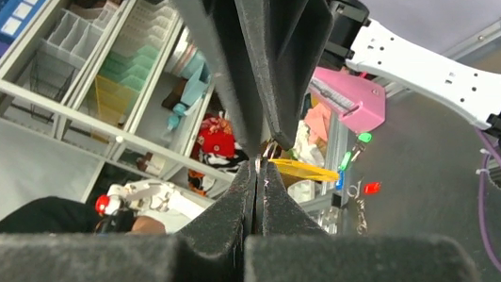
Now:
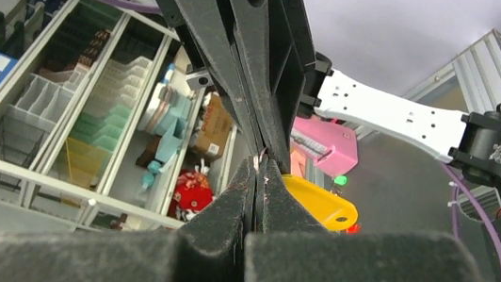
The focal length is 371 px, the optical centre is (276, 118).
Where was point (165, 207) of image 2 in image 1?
[188, 149]
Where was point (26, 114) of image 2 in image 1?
[58, 49]
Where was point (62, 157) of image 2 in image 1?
[92, 95]
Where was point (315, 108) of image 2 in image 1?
[347, 61]
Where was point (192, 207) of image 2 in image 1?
[214, 151]
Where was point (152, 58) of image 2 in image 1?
hidden
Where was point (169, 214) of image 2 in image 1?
[192, 156]
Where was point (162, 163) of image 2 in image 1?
[187, 106]
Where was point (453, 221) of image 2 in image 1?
[480, 189]
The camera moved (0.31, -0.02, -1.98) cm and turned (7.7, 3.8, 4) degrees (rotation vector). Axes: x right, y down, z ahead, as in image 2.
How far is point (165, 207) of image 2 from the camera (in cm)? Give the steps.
Same point in image 1: (188, 149)
Lens distortion: small
With the camera's turn undone = (188, 149) rotated by (-7.7, -3.8, -4) degrees = (164, 208)
Disparity in x = 164 - 165 = -1 px, too small to triangulate
Depth: about 196.7 cm
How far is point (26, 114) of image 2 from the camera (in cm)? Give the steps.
Same point in image 1: (58, 49)
Lens distortion: small
With the camera's turn undone = (58, 49) rotated by (-7.7, -3.8, -4) degrees = (24, 114)
Disparity in x = 24 - 26 = -2 px, too small to triangulate
Depth: about 186.6 cm
